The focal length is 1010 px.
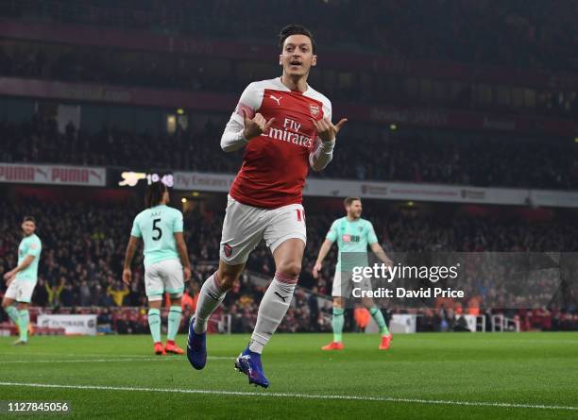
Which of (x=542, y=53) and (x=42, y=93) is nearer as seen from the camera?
(x=42, y=93)

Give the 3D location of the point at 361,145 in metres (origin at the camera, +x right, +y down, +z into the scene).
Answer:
(3.80, -3.38, 53.22)

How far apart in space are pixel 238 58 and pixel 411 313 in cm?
2347

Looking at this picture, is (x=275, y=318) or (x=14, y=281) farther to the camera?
(x=14, y=281)

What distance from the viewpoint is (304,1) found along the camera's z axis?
2224 inches

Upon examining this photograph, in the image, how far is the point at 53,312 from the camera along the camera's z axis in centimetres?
2903

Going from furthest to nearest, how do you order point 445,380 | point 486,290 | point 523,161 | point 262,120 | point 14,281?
point 523,161, point 486,290, point 14,281, point 445,380, point 262,120

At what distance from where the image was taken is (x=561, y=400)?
23.2ft

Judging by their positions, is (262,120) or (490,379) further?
(490,379)

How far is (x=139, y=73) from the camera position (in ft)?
170

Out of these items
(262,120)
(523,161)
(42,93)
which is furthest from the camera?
(523,161)

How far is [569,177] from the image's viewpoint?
2200 inches

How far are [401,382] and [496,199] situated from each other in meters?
44.6

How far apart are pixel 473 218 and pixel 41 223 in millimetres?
24426

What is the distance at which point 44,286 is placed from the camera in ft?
103

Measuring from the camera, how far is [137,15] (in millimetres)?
51531

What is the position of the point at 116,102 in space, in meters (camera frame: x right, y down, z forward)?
(-8.44, -5.27, 49.50)

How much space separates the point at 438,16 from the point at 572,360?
4769 cm

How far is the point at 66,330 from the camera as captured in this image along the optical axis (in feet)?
93.2

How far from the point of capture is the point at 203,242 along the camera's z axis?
4072cm

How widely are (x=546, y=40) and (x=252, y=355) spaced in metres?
57.1

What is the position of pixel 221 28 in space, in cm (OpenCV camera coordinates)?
(-360, -968, 5394)

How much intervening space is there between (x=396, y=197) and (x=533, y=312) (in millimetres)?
14783
